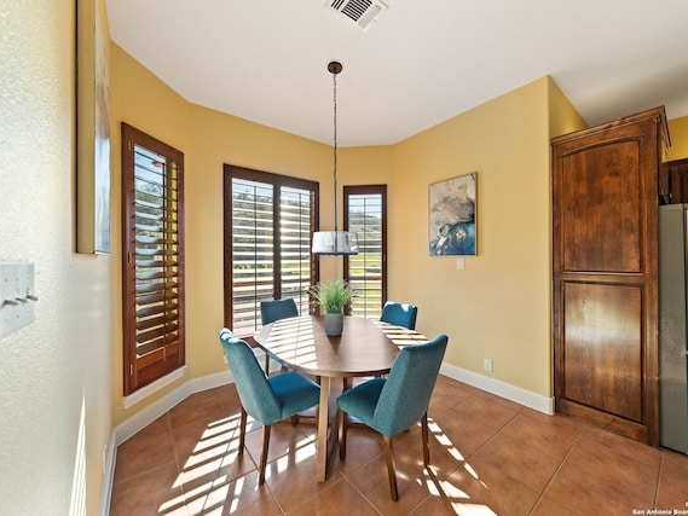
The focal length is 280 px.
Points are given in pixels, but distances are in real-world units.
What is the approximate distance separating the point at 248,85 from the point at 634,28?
2978mm

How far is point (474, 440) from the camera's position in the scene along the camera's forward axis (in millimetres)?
2130

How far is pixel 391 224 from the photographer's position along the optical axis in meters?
3.96

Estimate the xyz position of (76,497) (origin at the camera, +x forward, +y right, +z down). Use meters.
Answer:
(0.95, -0.87, 0.78)

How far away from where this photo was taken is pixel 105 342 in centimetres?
183

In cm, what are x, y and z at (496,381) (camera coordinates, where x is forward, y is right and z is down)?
(283, 154, 124)

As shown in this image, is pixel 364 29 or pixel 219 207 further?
pixel 219 207

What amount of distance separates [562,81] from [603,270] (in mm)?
1726

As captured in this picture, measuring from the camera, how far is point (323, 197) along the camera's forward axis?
3888 mm

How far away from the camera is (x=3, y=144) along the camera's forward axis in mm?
507

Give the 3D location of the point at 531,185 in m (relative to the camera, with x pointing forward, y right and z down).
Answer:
(2.60, 1.74, -0.67)

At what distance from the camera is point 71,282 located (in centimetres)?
98

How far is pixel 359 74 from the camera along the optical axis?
2.48 metres

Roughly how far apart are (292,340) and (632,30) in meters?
3.29

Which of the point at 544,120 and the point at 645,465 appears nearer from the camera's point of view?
the point at 645,465

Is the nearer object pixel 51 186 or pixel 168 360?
pixel 51 186

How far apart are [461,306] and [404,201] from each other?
154cm

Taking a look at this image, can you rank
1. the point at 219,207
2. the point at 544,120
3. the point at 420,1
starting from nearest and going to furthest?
the point at 420,1, the point at 544,120, the point at 219,207

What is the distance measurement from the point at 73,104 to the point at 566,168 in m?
3.18

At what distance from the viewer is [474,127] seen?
3009 millimetres

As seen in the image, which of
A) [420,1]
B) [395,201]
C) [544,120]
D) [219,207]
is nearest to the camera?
[420,1]

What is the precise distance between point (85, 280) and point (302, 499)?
160 cm

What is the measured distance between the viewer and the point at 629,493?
1627mm
